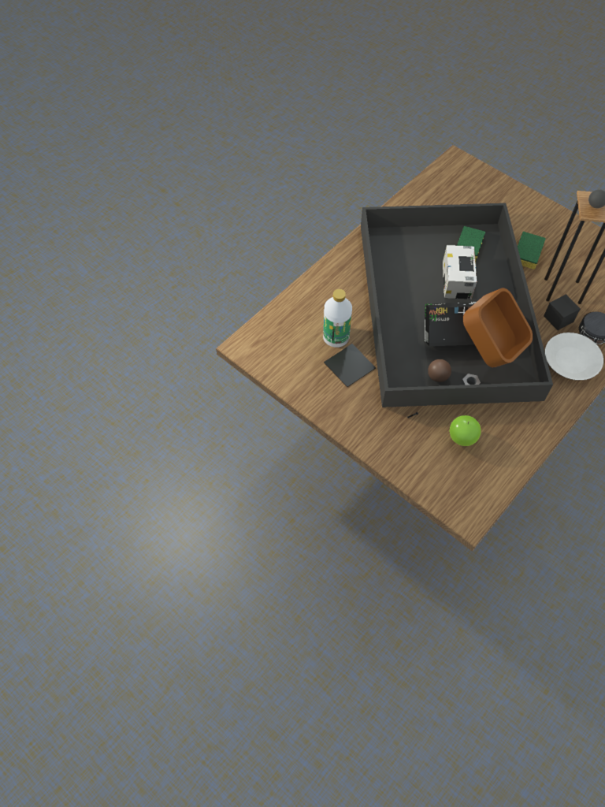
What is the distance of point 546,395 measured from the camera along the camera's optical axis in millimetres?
1844

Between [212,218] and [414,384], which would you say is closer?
[414,384]

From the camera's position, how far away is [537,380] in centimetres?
188.6

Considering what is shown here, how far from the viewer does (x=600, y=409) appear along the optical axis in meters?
2.611

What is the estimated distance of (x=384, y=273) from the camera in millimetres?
2074

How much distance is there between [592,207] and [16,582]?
189.7cm

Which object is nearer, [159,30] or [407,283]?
[407,283]

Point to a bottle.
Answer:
[337,319]

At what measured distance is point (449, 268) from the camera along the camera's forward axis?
1991 millimetres

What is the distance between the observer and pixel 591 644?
2.199m

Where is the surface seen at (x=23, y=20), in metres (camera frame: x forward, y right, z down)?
(3.752, -1.376, -1.885)

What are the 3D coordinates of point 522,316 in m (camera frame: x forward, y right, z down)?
(1.847, 0.534, -0.211)

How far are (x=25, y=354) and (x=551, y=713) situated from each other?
2.062m

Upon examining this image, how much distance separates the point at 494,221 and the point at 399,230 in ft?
0.888

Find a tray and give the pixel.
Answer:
[498, 328]

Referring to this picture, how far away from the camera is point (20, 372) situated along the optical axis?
2676 mm

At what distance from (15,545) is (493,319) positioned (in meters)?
1.573

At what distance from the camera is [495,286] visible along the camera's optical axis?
2.052m
